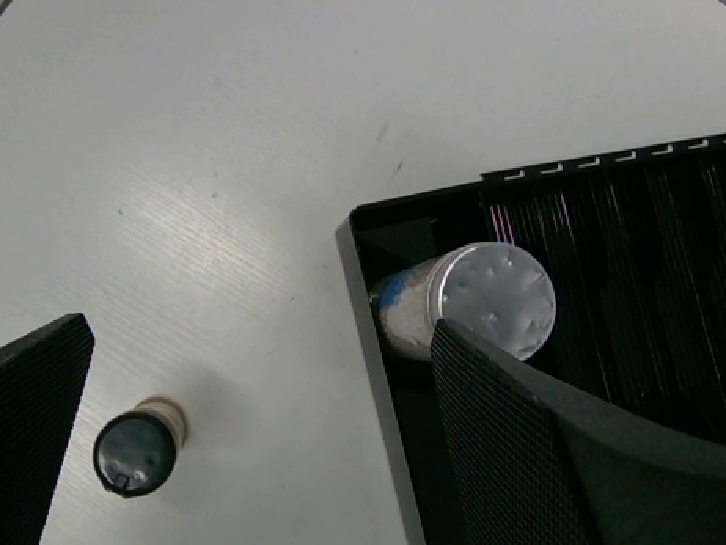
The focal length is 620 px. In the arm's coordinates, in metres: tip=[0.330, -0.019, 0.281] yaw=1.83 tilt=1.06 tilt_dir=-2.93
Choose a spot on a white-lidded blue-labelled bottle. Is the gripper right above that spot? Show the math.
White-lidded blue-labelled bottle: pixel (491, 299)
Spot straight below the gripper: (238, 351)
Gap right in the picture ≈ 0.110 m
Gap up in the picture ≈ 0.021 m
Picture right, in the arm's axes = (cos(yaw), sin(yaw)) = (cos(1.83), sin(1.83)) = (-0.256, 0.967)
Picture up, in the arm's axes = (-sin(yaw), cos(yaw)) = (-0.967, -0.256)
Move = gap right · picture right + gap up · picture up = 0.110 · (-0.256, 0.967) + 0.021 · (-0.967, -0.256) = (-0.048, 0.101) m
New position = tip + move = (0.330, -0.019) + (-0.048, 0.101) = (0.282, 0.082) m
Distance to move = √((-0.048)² + 0.101²) = 0.112 m
Lined up (within 0.02 m)? 0.112 ≥ 0.02, so no
